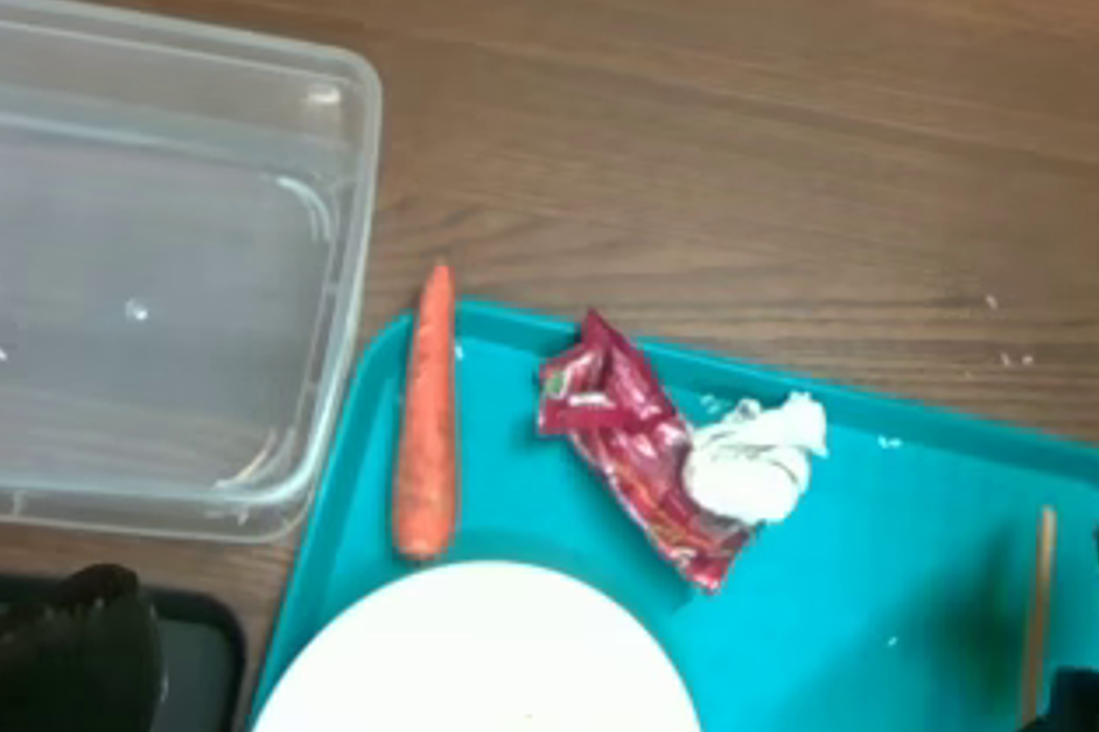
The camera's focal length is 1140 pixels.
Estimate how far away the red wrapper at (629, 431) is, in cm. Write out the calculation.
Actual size ≈ 12.0 cm
Edge pixels: (555, 357), (743, 546)
Size in pixels = sqrt((743 - 555)^2 + (546 - 357)^2) = 267 px
Distance = focal length * actual size / size in pixels = 1140 * 12.0 / 267 = 51.2 cm
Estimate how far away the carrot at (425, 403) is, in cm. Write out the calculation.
Actual size ≈ 11.8 cm
Edge pixels: (425, 285), (425, 558)
Size in pixels = 558 - 285 = 273 px
Distance = focal length * actual size / size in pixels = 1140 * 11.8 / 273 = 49.3 cm
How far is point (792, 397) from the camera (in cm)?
54.3
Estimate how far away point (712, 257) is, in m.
0.585
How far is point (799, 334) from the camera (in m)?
0.582
